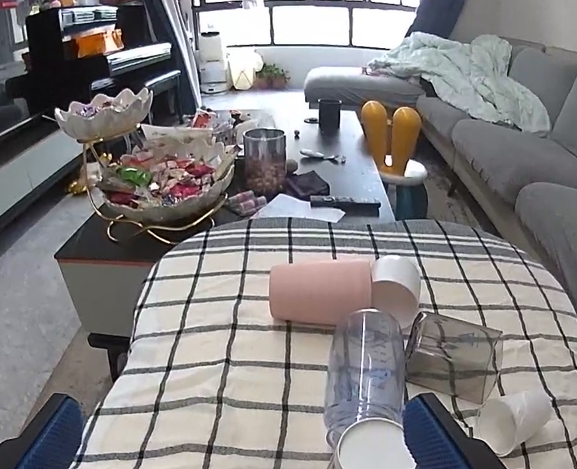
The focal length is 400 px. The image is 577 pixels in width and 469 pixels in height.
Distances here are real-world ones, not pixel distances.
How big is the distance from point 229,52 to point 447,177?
11.041ft

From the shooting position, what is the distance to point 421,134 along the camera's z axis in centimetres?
236.7

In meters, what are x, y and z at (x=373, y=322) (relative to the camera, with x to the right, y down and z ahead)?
(0.076, 0.077, 0.343)

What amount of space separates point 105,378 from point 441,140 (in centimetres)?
189.9

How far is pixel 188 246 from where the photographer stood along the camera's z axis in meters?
0.56

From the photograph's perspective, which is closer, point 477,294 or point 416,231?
point 477,294

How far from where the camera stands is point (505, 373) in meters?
0.36

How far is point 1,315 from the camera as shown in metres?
1.12

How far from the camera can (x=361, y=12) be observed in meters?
4.18

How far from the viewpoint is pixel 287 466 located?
281mm

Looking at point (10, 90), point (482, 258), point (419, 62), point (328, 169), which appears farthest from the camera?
point (419, 62)

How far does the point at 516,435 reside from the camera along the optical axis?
261 mm

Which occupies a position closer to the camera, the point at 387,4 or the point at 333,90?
the point at 333,90

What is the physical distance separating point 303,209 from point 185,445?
0.61 m

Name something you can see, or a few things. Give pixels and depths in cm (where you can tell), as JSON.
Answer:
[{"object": "smoky square glass", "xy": [455, 356]}, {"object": "pink cup", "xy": [319, 291], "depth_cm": 39.8}, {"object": "white plastic cup", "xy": [514, 418], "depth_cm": 26.6}, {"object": "clear blue-printed cup", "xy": [365, 367]}, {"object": "dark coffee table", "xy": [338, 168], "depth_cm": 109.4}, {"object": "checked tablecloth", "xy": [220, 363], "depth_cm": 37.7}]

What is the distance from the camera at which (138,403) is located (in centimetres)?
32.8

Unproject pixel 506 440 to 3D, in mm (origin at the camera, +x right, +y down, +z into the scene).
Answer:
(192, 166, 271)

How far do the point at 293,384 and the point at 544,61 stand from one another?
2.48 m
